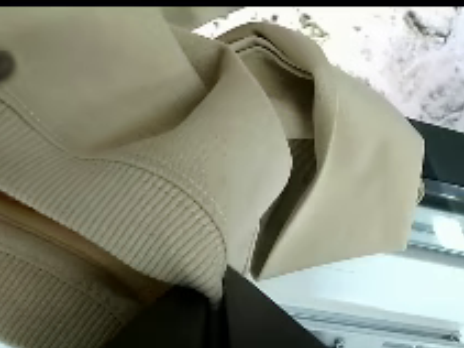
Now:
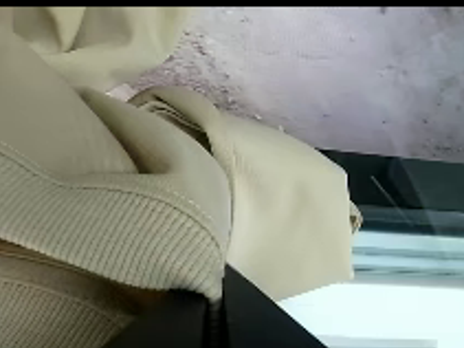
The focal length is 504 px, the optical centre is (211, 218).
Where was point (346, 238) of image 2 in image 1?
[409, 210]
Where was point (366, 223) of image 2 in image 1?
[426, 197]
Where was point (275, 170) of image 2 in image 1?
[364, 129]
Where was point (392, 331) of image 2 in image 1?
[424, 309]
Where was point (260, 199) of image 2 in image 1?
[342, 156]
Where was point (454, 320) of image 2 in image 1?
out of view
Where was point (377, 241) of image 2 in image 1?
[432, 217]
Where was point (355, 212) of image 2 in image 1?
[420, 184]
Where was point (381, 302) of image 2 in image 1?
[421, 279]
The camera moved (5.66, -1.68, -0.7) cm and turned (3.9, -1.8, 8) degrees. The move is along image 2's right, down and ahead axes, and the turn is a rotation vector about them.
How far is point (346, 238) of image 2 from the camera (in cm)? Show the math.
Same point in image 1: (409, 210)
Lens distortion: small
Corrected for the turn = (409, 210) rotated by (-3.9, 1.8, -8) degrees = (427, 215)
Parallax in x = 427 - 346 = 81 px
Pixels from centre = 427 - 211 = 216 px
Depth = (focal length * move right - pixels from centre * move ahead) / parallax = (504 * 5.66 - 216 * (-0.7)) / 81 = (2852.64 - (-151.2)) / 81 = 3003.84 / 81 = 37.1 cm
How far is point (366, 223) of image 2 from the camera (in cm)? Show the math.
Same point in image 1: (426, 197)
Lens distortion: small
Corrected for the turn = (426, 197) rotated by (-3.9, 1.8, -8) degrees = (442, 200)
Parallax in x = 442 - 366 = 76 px
Pixels from centre = 442 - 211 = 231 px
Depth = (focal length * move right - pixels from centre * move ahead) / parallax = (504 * 5.66 - 231 * (-0.7)) / 76 = (2852.64 - (-161.7)) / 76 = 3014.34 / 76 = 39.7 cm
